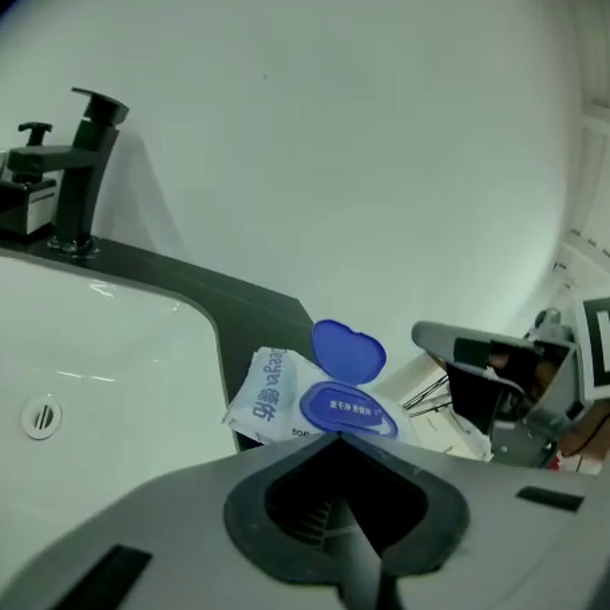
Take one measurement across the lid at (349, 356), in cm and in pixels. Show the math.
Real size ≈ 9.9 cm
Endpoints: (312, 339), (380, 370)
Size in pixels = √((380 - 312)² + (370 - 339)²) = 75 px
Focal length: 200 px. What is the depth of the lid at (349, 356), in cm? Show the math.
Depth = focal length · real size / size in pixels = 200 · 9.9 / 75 = 26.4 cm
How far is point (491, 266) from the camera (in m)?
0.837
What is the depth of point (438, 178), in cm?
38.0
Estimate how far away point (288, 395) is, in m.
0.166
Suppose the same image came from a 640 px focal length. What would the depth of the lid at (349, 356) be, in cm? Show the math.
Depth = focal length · real size / size in pixels = 640 · 9.9 / 75 = 84.5 cm
